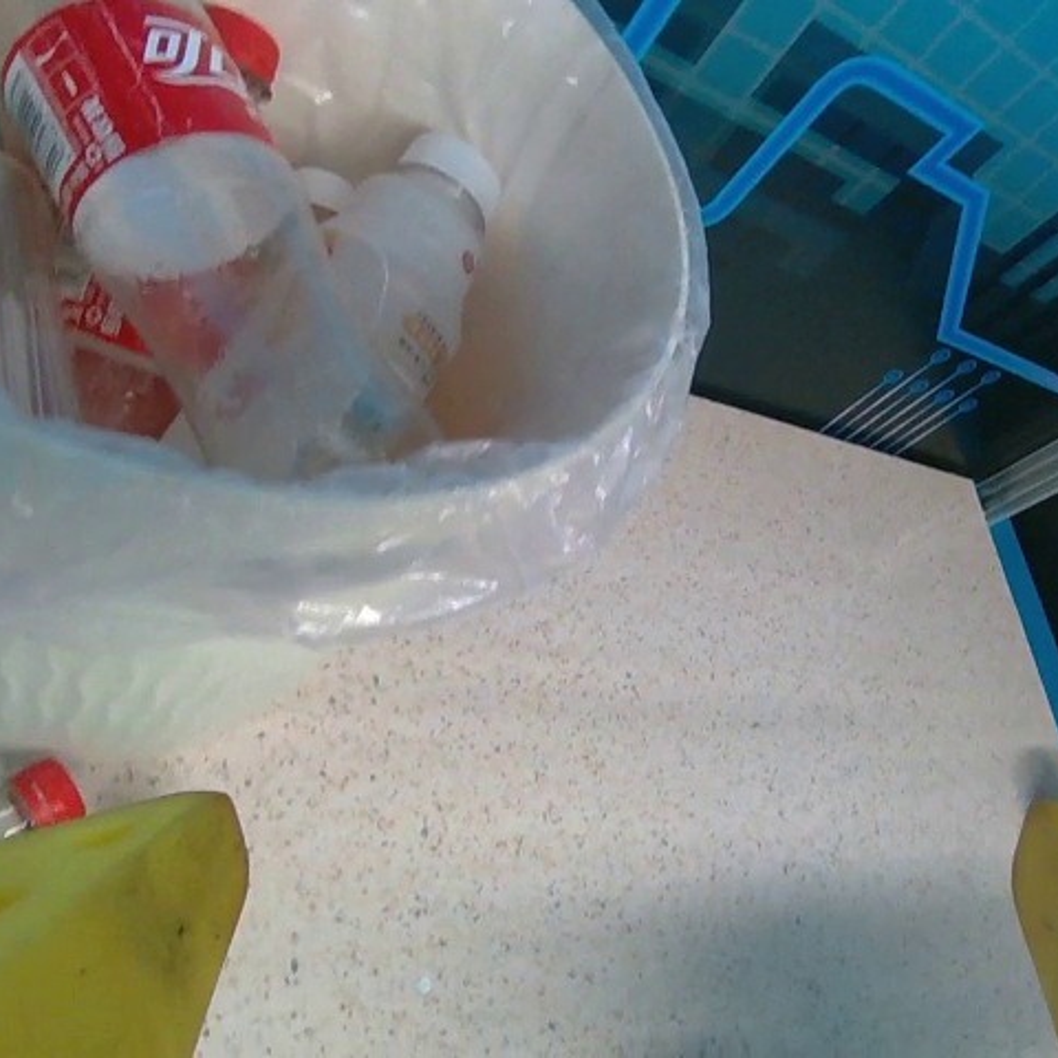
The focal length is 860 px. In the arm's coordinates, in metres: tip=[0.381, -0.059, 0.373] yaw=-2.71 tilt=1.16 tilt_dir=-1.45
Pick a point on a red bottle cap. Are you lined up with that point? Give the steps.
Red bottle cap: at (42, 790)
Spot straight below the gripper: (124, 1016)
Offset right in the image ≈ -0.056 m
Offset up in the image ≈ 0.073 m
Image right, in the arm's axes = (cos(yaw), sin(yaw)) = (cos(-2.71), sin(-2.71)) = (-0.908, -0.418)
Image up, in the arm's axes = (-sin(yaw), cos(yaw)) = (0.418, -0.908)
Move = offset right · image right + offset up · image up = -0.056 · (-0.908, -0.418) + 0.073 · (0.418, -0.908) = (0.081, -0.043) m
New position = tip + move = (0.381, -0.059) + (0.081, -0.043) = (0.462, -0.102) m
Length of the move = √(0.081² + (-0.043)²) = 0.092 m
Lined up (within 0.02 m)? 0.092 ≥ 0.02, so no
